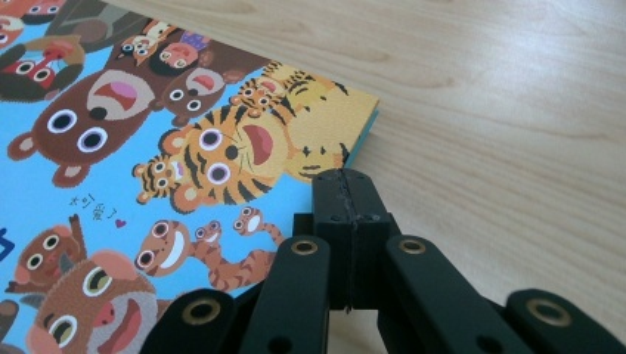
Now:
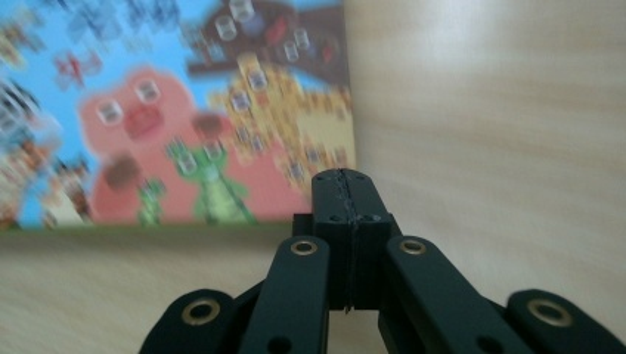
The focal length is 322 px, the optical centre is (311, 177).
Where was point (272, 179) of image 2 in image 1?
out of view
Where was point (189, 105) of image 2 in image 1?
out of view
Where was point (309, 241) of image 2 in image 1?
on the gripper
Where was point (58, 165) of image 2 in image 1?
out of view
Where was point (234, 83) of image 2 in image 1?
out of view
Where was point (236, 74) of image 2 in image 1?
out of view
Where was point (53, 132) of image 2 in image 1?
out of view
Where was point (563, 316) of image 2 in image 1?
on the gripper
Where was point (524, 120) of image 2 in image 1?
out of view
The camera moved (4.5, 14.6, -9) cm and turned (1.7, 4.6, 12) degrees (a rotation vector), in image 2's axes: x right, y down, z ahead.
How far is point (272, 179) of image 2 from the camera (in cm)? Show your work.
Same point in image 1: out of view, so can't triangulate
Depth ~ 11.0 cm
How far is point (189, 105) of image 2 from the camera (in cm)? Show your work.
Same point in image 1: out of view, so can't triangulate
Depth ~ 13.1 cm
